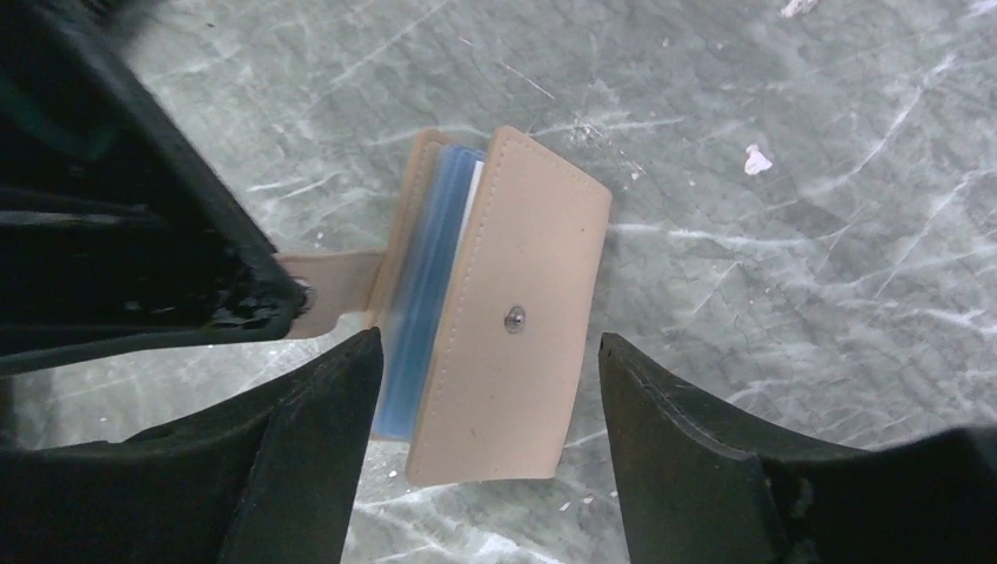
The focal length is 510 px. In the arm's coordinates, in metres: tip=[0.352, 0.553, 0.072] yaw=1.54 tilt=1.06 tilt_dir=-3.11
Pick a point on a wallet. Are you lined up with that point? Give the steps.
Wallet: pixel (472, 293)
Where the gripper would land if lowered straight down: (488, 343)
Offset right in the image ≈ -0.003 m
Offset up in the image ≈ 0.013 m
Image right, in the arm's axes = (cos(yaw), sin(yaw)) = (cos(1.54), sin(1.54)) = (0.031, 1.000)
Image up, in the arm's axes = (-sin(yaw), cos(yaw)) = (-1.000, 0.031)
Move = offset right * image right + offset up * image up = -0.003 * (0.031, 1.000) + 0.013 * (-1.000, 0.031) = (-0.013, -0.003) m
Goal = tip + move = (0.352, 0.553) + (-0.013, -0.003) = (0.339, 0.550) m
Length of the move = sqrt((-0.013)^2 + (-0.003)^2) = 0.013 m
Lined up (within 0.02 m)? 0.013 < 0.02, so yes
